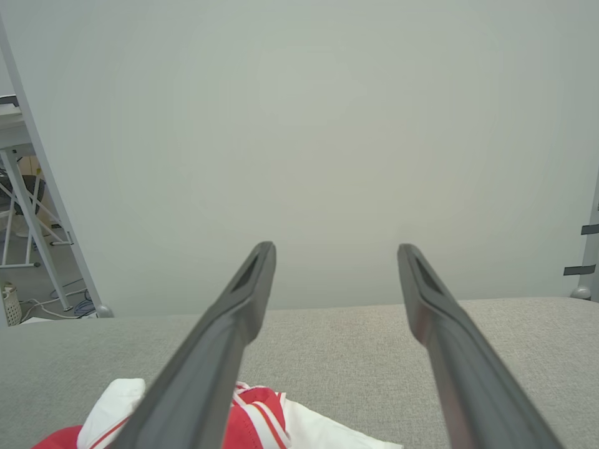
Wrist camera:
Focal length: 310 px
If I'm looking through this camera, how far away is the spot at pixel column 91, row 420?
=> 25.8 cm
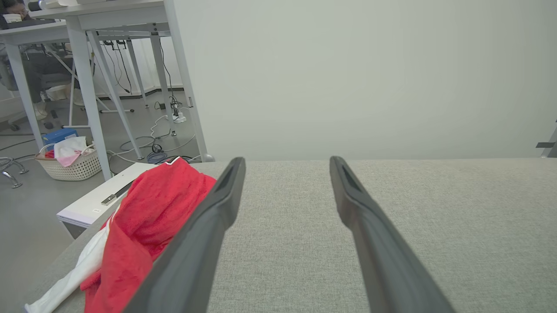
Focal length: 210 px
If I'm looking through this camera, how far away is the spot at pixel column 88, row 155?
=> 108.7 cm
